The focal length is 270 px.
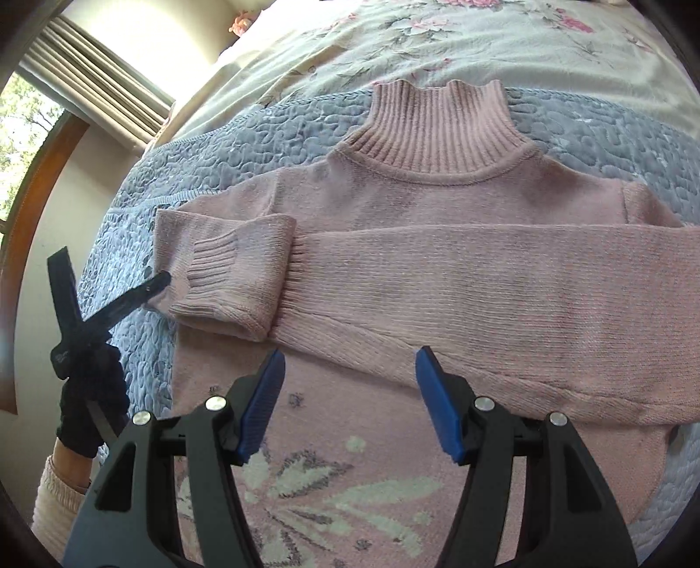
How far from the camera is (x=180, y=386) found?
0.723ft

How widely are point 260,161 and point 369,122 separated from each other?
145 mm

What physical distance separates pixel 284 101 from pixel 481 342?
0.395m

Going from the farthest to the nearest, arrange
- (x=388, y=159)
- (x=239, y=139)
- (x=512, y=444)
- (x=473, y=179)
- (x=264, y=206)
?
(x=239, y=139)
(x=264, y=206)
(x=388, y=159)
(x=473, y=179)
(x=512, y=444)

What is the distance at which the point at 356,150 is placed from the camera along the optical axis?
21.7cm

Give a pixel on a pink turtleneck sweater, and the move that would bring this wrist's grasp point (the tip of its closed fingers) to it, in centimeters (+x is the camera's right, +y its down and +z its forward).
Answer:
(438, 271), offset (5.8, -4.7, 4.6)

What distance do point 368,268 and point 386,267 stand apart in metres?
0.014

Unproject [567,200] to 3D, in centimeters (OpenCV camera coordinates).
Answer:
(16.7, -6.7, 14.8)

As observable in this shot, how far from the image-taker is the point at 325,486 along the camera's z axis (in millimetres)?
150

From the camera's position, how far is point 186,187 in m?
0.331

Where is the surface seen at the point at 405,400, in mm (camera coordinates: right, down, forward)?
(35, 72, 156)

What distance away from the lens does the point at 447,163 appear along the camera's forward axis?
20.3 centimetres

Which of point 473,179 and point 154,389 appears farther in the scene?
point 154,389

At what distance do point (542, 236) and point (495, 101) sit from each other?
0.144 meters

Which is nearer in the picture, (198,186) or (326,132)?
(326,132)

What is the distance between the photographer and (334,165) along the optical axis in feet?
0.761

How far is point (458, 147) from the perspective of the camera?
0.658 ft

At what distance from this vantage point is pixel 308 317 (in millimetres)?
203
